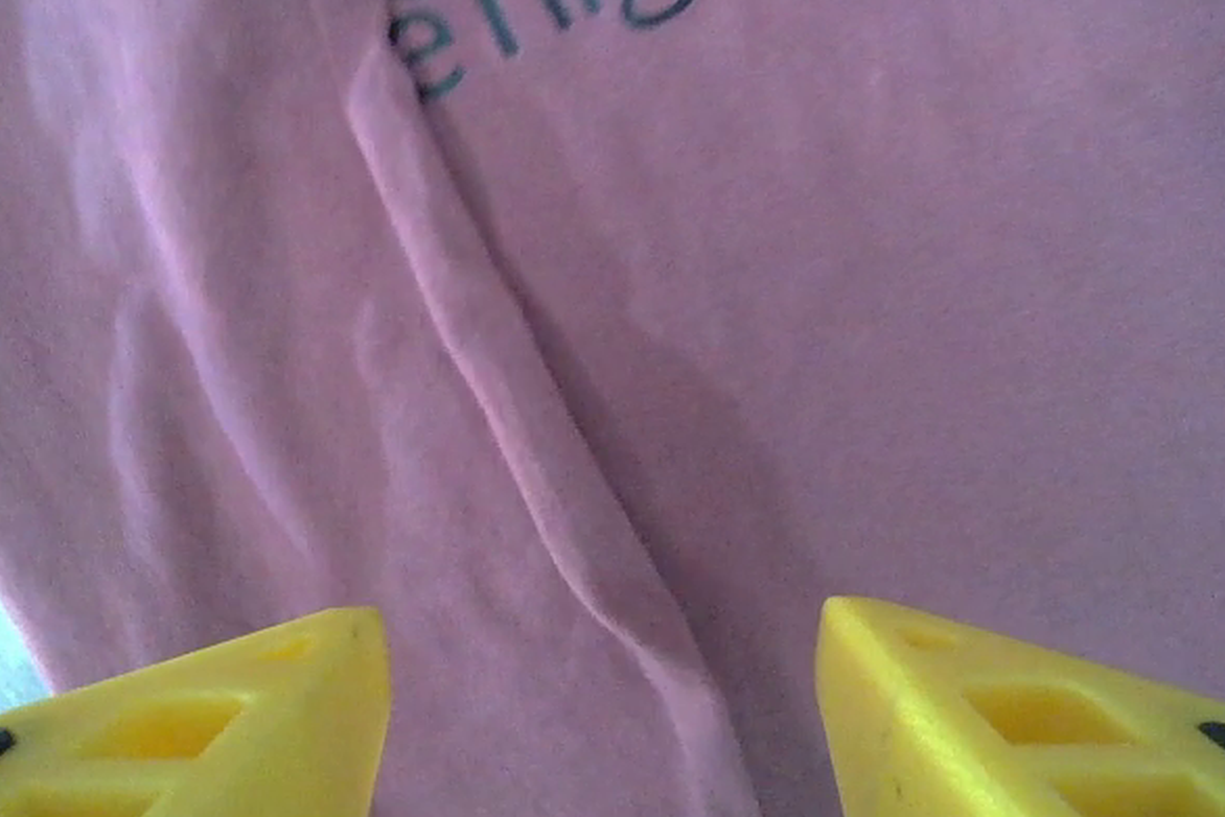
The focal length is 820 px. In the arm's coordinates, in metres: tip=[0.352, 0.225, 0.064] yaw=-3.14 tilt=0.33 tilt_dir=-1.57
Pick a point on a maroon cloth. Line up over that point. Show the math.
Maroon cloth: at (797, 268)
Where the gripper would land: (601, 512)
Error right in the picture ≈ 0.032 m
Error up in the picture ≈ 0.040 m
Picture right, in the arm's axes = (cos(yaw), sin(yaw)) = (cos(-3.14), sin(-3.14)) = (-1.000, -0.002)
Picture up, in the arm's axes = (-sin(yaw), cos(yaw)) = (0.002, -1.000)
Move = error right × picture right + error up × picture up = 0.032 × (-1.000, -0.002) + 0.040 × (0.002, -1.000) = (-0.032, -0.040) m
Goal = tip + move = (0.352, 0.225) + (-0.032, -0.040) = (0.320, 0.185) m
Distance to move = √((-0.032)² + (-0.040)²) = 0.051 m
Lined up before moving (within 0.02 m)? 0.051 ≥ 0.02, so no
